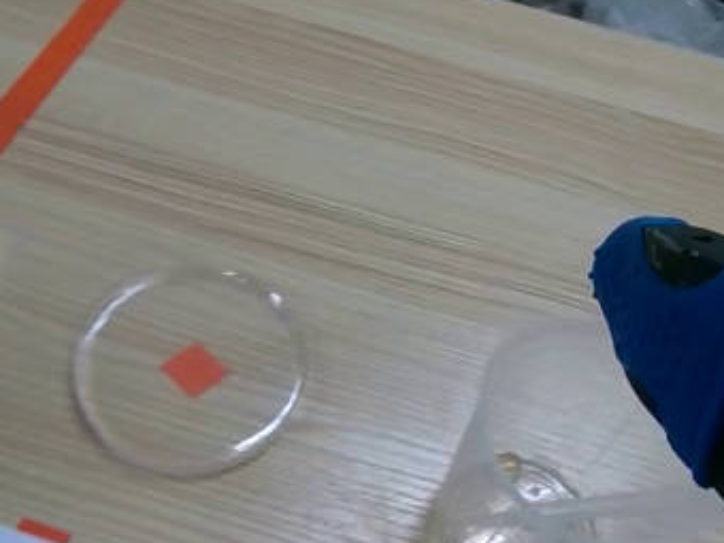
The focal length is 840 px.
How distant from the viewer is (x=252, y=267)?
1.241 ft

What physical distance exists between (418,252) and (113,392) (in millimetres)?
150

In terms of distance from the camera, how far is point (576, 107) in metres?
0.47

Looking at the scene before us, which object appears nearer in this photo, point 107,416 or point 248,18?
point 107,416

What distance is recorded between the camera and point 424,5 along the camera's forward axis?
50.7 centimetres

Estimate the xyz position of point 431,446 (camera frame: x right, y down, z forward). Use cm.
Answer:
(2.8, 7.0, 33.9)

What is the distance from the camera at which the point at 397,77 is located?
0.47m

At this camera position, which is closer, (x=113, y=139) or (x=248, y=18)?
(x=113, y=139)

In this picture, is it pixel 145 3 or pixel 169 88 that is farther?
pixel 145 3

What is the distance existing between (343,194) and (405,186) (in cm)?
3.2

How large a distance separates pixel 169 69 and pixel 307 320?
173 mm

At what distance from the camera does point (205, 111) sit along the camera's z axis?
431 mm

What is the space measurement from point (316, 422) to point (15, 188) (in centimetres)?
18.0

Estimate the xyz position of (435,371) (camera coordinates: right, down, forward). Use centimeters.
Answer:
(3.1, 4.2, 35.9)

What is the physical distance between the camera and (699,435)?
9.9 centimetres

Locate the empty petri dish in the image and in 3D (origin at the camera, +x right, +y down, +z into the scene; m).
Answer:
(188, 369), at (-0.071, 0.040, 0.343)

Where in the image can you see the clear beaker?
(550,465)

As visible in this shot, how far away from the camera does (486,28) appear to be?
1.647 feet

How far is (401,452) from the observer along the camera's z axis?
336 mm
